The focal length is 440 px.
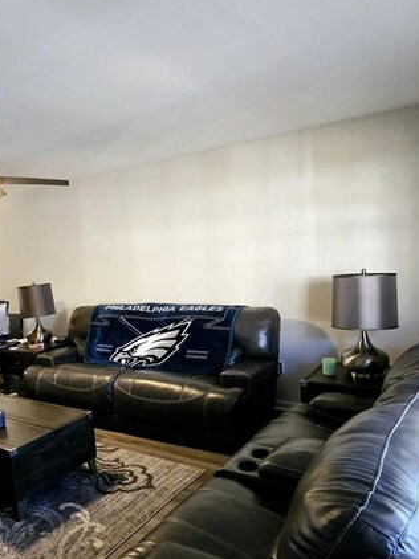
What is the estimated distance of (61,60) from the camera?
2.02 metres

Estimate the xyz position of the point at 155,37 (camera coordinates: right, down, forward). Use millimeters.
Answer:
(-248, -1007, 1933)

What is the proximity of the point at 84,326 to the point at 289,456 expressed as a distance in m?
3.19

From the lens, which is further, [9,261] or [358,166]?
[9,261]

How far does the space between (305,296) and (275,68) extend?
2028 millimetres

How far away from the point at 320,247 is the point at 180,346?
1.46 meters

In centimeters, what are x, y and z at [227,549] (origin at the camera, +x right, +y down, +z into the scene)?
(5, 96, 152)

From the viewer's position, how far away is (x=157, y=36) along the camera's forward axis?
1.92 m

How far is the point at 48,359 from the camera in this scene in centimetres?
415

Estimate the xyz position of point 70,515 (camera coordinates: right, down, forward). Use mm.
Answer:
(-815, 1387, 2380)

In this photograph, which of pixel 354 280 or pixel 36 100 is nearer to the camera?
pixel 36 100

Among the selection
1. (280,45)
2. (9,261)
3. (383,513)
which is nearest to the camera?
(383,513)

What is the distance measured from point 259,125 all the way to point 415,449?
287cm

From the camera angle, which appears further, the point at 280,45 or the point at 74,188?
the point at 74,188

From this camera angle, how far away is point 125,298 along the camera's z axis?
488 cm

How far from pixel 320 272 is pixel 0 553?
3078 millimetres

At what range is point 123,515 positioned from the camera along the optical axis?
241 cm

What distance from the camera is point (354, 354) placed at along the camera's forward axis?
3220 millimetres

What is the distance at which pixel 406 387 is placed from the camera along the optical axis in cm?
175

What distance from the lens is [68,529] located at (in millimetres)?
2260

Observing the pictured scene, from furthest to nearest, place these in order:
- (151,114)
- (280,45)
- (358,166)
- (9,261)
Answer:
(9,261) → (358,166) → (151,114) → (280,45)

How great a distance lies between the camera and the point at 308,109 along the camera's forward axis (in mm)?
3282

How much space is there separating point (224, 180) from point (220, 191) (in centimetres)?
10
